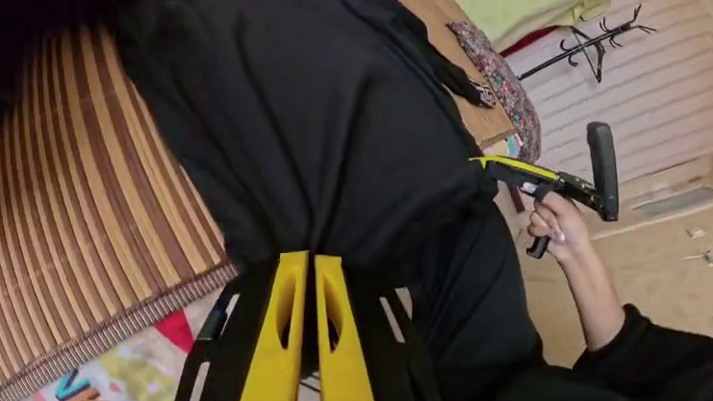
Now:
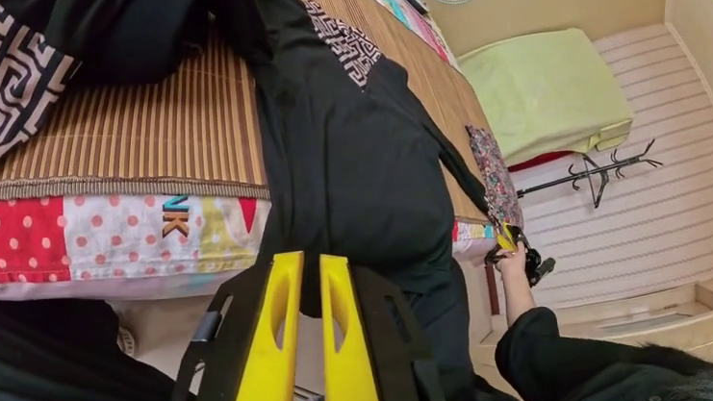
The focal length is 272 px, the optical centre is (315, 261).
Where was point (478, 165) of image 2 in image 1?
[476, 66]
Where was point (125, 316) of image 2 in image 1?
hidden
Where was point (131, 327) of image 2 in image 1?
hidden
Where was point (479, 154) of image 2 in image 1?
[473, 53]
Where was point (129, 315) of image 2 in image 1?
hidden
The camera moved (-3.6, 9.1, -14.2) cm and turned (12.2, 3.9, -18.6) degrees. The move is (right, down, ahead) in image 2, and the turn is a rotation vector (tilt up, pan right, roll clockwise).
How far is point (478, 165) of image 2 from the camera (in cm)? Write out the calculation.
In image 1: (476, 66)
Lens distortion: too large to triangulate
Depth by eye ≈ 83.6 cm
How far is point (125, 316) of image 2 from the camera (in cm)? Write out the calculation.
In image 1: hidden, so can't triangulate
Depth by eye ≈ 69.3 cm
